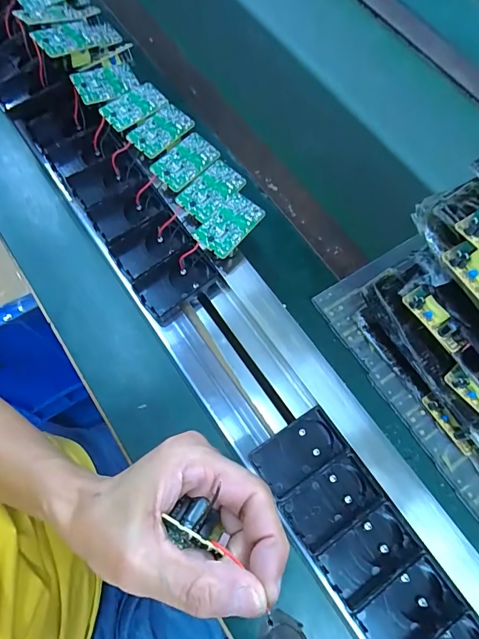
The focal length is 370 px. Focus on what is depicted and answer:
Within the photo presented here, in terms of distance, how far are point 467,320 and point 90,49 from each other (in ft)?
1.486

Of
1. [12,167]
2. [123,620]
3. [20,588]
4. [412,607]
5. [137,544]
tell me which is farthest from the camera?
[12,167]

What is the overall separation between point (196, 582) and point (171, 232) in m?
0.295

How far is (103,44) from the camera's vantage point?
429 millimetres

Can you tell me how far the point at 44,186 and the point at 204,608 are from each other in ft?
1.568

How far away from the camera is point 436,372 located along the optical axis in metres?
0.351

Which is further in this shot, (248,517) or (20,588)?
(20,588)

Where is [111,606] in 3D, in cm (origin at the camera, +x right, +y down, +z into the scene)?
(-13.8, 31.0, 37.8)

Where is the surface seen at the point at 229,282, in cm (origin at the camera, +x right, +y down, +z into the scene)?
(-1.1, -3.5, 36.8)

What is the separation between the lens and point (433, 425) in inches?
14.41

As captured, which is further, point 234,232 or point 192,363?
point 192,363

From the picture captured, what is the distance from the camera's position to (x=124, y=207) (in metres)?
0.384

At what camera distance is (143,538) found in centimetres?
17.5

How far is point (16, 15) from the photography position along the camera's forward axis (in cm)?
40.1

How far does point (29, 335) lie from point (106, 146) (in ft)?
0.853

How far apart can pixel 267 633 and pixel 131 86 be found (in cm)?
47.1

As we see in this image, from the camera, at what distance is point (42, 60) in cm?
39.5

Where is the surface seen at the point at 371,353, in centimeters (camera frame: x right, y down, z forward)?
(13.8, 3.7, 39.3)

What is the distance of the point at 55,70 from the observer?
39.9cm

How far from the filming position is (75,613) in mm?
348

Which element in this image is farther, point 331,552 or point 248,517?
point 331,552

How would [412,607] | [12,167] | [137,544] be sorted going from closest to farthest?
[137,544] < [412,607] < [12,167]

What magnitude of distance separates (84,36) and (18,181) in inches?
7.11
